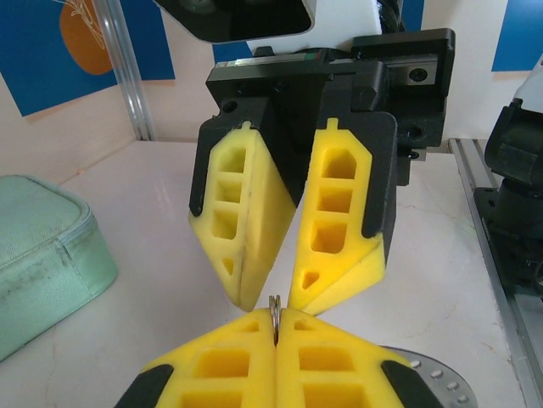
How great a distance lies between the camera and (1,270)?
0.290m

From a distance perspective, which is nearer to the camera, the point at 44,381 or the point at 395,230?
the point at 44,381

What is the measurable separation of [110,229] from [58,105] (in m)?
0.350

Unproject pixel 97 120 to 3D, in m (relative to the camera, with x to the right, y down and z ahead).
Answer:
(-0.397, -0.189, 0.754)

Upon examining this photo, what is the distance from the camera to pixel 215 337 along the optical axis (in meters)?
0.076

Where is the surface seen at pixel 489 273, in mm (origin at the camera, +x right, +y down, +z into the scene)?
(228, 73, 346)

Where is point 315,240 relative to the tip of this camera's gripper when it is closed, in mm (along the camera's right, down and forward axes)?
(12, -23, 14)

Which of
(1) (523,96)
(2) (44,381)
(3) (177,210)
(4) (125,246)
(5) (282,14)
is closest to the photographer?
(5) (282,14)

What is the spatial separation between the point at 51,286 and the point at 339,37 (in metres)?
0.342

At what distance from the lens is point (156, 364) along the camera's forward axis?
0.067 metres

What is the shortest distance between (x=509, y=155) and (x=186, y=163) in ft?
1.739

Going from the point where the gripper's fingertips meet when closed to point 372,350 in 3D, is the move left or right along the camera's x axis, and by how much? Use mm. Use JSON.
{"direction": "right", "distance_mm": 20}

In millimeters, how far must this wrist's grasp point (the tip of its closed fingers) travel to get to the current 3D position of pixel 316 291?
17

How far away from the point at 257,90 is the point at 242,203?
4.6 cm

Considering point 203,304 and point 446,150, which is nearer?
point 203,304

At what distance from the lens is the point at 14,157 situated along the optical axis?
1.939 feet

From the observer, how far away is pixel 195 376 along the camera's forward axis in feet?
0.211

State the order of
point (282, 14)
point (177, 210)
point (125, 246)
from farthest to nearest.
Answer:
point (177, 210), point (125, 246), point (282, 14)

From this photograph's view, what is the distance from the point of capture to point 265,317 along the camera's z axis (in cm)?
8.5

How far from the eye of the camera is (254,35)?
0.337 ft

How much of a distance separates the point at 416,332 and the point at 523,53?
532mm

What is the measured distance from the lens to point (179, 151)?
28.54 inches

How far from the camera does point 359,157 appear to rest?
0.340ft

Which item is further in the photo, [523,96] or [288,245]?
[288,245]

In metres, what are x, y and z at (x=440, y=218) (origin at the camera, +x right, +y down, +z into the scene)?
(0.220, 0.020, 0.433)

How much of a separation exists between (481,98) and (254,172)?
64.7 cm

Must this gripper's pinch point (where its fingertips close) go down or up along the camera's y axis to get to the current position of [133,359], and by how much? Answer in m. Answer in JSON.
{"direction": "down", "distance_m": 0.105}
